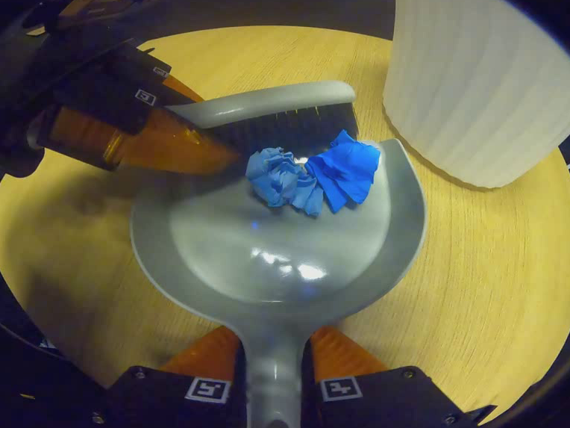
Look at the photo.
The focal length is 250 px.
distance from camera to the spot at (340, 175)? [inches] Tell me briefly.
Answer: The spot at (340, 175) appears at a camera distance of 6.6 inches.
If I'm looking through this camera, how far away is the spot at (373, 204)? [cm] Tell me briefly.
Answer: The spot at (373, 204) appears at a camera distance of 17.2 centimetres.
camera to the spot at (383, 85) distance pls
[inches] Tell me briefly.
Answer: Along the camera's viewing axis, the spot at (383, 85) is 10.2 inches out.
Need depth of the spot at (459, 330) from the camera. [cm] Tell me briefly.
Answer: Seen from the camera, the spot at (459, 330) lies at a depth of 14.1 centimetres.
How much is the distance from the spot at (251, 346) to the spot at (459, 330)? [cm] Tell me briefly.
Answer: Going straight from the spot at (251, 346) to the spot at (459, 330) covers 17.7 centimetres.
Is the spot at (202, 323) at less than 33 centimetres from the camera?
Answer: yes
